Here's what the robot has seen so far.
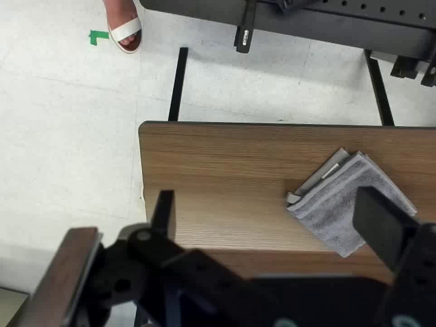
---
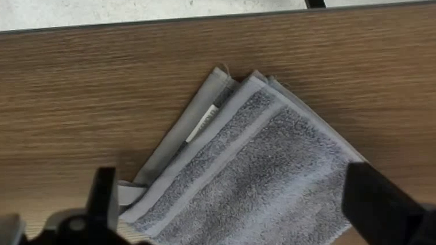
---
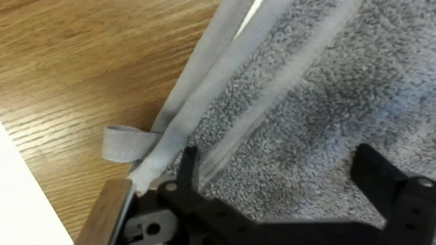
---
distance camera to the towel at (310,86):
0.16 meters.
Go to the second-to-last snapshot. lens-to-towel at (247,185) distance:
0.36 meters.
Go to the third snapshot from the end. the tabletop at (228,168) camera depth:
0.66 meters.
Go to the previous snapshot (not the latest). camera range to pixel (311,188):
0.37 meters.
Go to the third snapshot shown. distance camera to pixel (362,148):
0.15 meters.
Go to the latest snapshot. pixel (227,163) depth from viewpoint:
0.17 meters.
